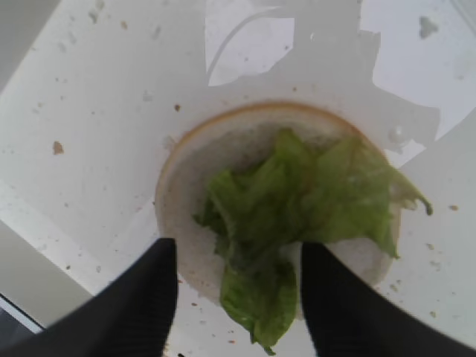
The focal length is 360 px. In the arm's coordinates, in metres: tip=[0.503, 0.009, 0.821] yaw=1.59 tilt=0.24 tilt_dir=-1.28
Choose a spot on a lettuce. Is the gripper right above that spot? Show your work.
Lettuce: pixel (298, 216)
Spot straight below the gripper: (239, 267)
Gap right in the image ~ 0.017 m
Gap up in the image ~ 0.019 m
Image right, in the arm's axes = (cos(yaw), sin(yaw)) = (cos(1.59), sin(1.59)) = (-0.019, 1.000)
Image up, in the arm's axes = (-sin(yaw), cos(yaw)) = (-1.000, -0.019)
Move = gap right * image right + gap up * image up = 0.017 * (-0.019, 1.000) + 0.019 * (-1.000, -0.019) = (-0.019, 0.017) m
New position = tip + move = (0.503, 0.009) + (-0.019, 0.017) = (0.484, 0.026) m
Distance to move = sqrt((-0.019)**2 + 0.017**2) = 0.025 m
Lined up (within 0.02 m)? 0.025 >= 0.02, so no
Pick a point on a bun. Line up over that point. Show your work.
Bun: pixel (187, 193)
Spot straight below the gripper: (239, 267)
Gap right in the image ~ -0.027 m
Gap up in the image ~ 0.011 m
Image right, in the arm's axes = (cos(yaw), sin(yaw)) = (cos(1.59), sin(1.59)) = (-0.019, 1.000)
Image up, in the arm's axes = (-sin(yaw), cos(yaw)) = (-1.000, -0.019)
Move = gap right * image right + gap up * image up = -0.027 * (-0.019, 1.000) + 0.011 * (-1.000, -0.019) = (-0.010, -0.027) m
New position = tip + move = (0.503, 0.009) + (-0.010, -0.027) = (0.493, -0.018) m
Distance to move = sqrt((-0.010)**2 + (-0.027)**2) = 0.029 m
Lined up before the move (within 0.02 m)? 0.029 >= 0.02, so no
